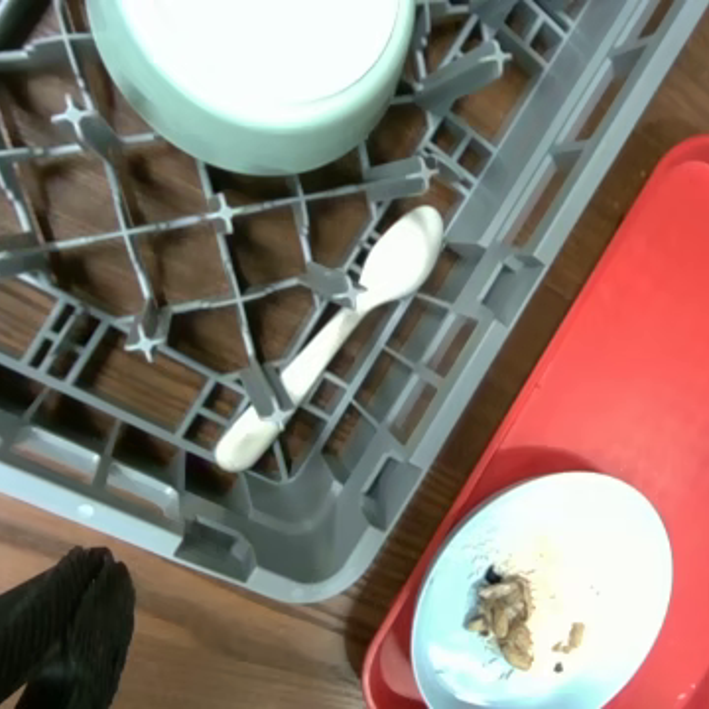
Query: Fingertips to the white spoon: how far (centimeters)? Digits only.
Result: 21.9
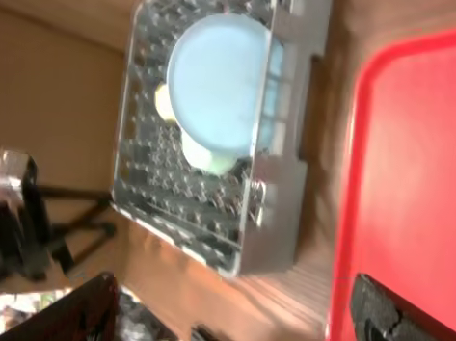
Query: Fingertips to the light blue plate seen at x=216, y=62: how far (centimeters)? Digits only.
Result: 37.3
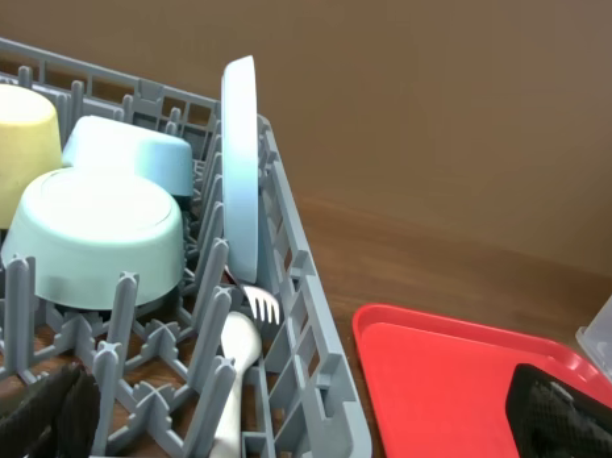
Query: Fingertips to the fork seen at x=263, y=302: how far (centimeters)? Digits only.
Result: 20.2
